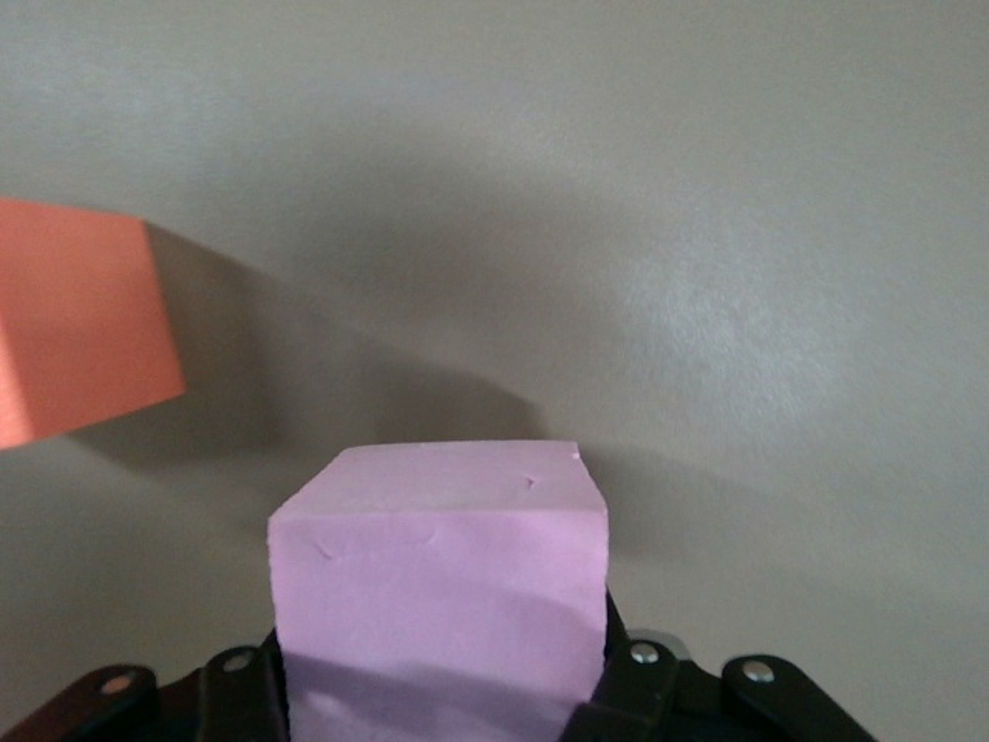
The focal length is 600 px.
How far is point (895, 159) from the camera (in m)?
0.177
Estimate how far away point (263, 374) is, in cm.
20.3
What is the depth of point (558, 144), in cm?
18.4
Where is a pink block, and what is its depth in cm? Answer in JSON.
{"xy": [438, 568], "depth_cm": 11.1}
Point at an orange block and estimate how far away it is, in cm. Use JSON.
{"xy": [87, 347], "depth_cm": 16.5}
